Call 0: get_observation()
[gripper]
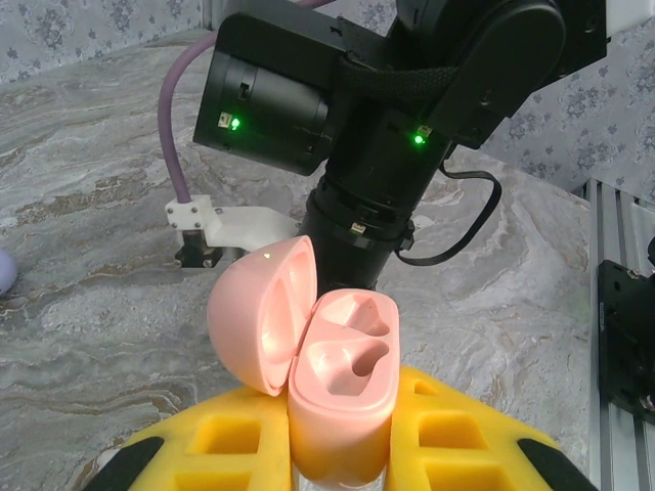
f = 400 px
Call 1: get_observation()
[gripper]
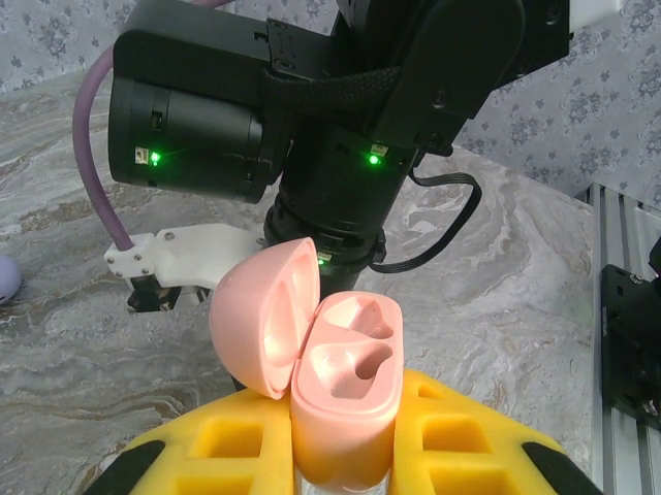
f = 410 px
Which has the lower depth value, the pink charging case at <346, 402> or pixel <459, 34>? The pink charging case at <346, 402>
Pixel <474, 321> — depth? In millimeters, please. Approximately 388 mm
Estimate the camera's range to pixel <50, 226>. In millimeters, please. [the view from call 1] Approximately 360 mm
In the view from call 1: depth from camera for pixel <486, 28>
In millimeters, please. Approximately 119 mm
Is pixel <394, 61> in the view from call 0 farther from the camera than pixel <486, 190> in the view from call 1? No
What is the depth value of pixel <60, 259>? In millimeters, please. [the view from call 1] Approximately 338 mm
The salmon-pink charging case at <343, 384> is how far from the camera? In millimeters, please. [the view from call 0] Approximately 79 mm
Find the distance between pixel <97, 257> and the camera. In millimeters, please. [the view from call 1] Approximately 348 mm
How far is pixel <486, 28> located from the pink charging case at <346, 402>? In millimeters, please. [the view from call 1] Approximately 113 mm
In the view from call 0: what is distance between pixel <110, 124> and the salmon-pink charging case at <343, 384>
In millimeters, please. Approximately 498 mm
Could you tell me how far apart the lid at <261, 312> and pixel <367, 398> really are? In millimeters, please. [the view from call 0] Approximately 23 mm
